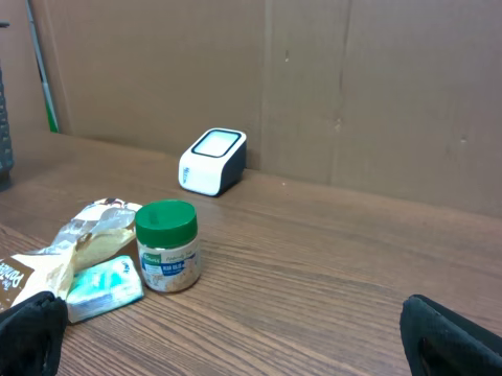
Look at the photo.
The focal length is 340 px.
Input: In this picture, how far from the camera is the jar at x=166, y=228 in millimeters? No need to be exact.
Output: 341 millimetres
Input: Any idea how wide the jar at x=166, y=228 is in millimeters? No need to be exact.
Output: 65 millimetres
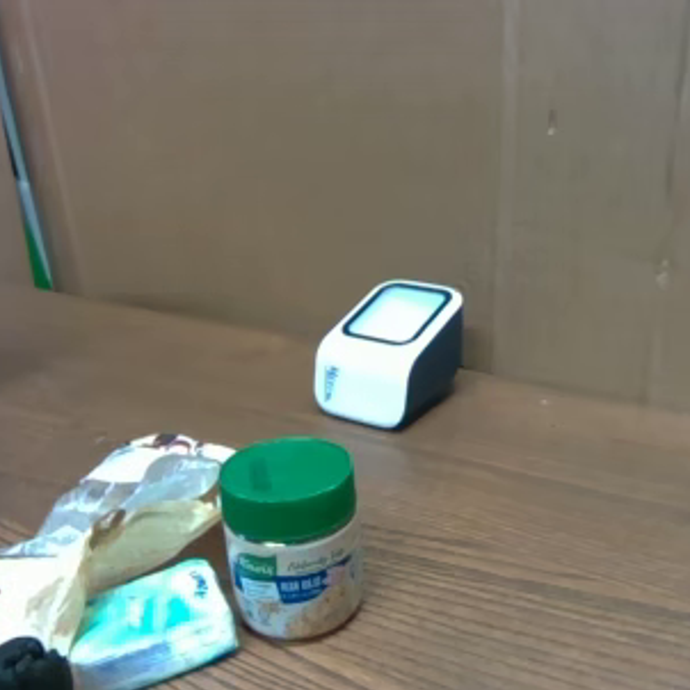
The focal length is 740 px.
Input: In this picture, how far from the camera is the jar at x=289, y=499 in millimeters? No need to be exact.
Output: 341 millimetres
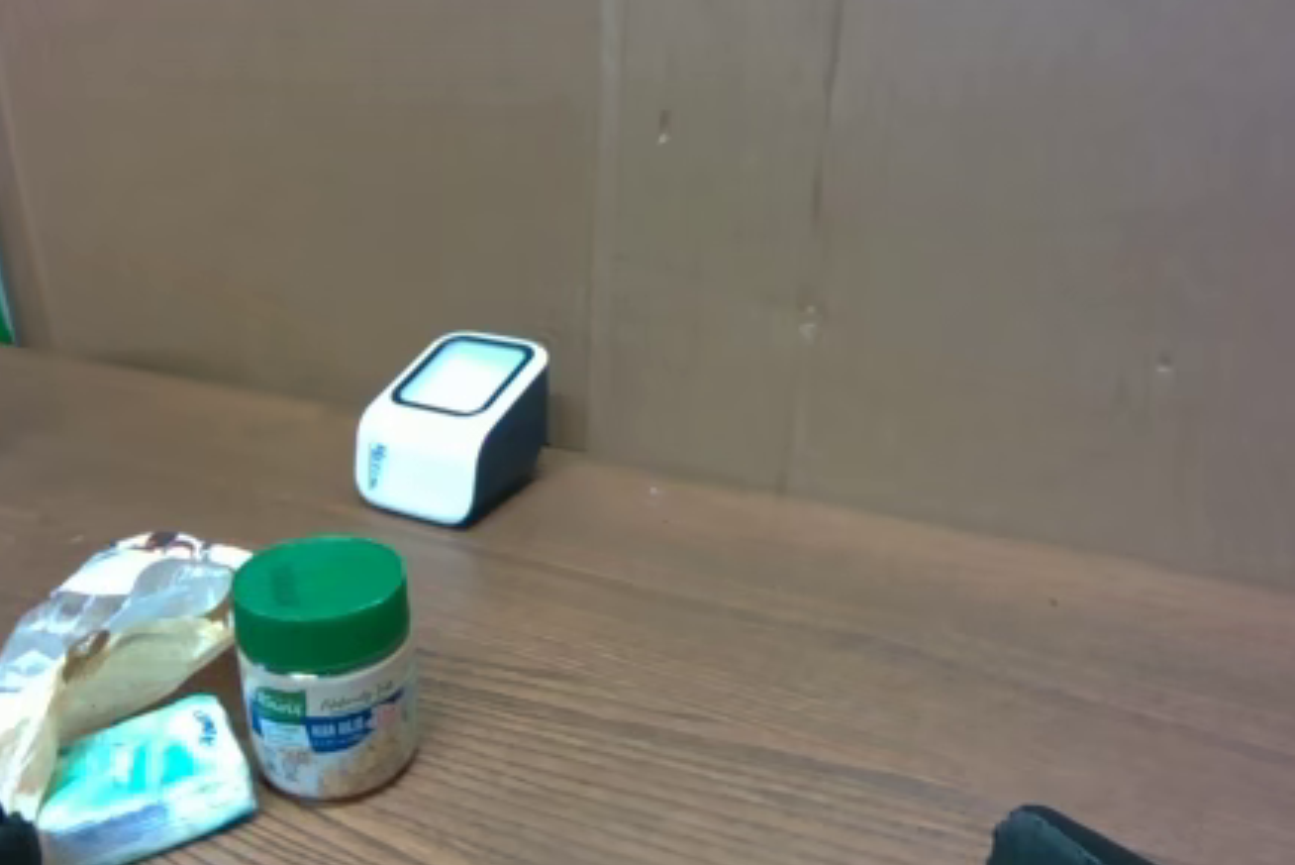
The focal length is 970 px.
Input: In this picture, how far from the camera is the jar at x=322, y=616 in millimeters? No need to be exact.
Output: 341 millimetres
